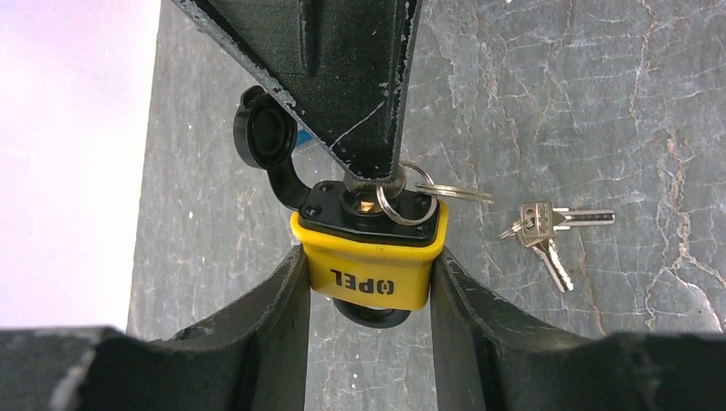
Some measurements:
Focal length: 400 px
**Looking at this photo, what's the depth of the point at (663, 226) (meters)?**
Somewhere near 0.157m.

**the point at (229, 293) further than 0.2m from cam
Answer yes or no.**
yes

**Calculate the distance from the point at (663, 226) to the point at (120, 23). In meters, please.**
That's roughly 0.617m.

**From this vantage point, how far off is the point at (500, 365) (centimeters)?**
6.1cm.

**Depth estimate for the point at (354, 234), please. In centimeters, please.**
Somewhere near 12.1cm.

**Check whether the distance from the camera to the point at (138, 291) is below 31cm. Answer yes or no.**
no

